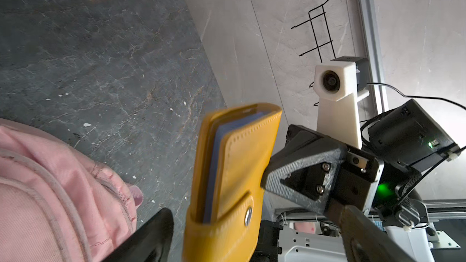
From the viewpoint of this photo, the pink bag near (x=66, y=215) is 18.3 centimeters away.
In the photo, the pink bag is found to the left of the gripper.
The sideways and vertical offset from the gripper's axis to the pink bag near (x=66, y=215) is 18.8 centimeters to the left and 7.9 centimeters down.
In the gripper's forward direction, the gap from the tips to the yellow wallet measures 0.6 centimeters.
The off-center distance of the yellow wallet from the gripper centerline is 0.8 centimeters to the left.
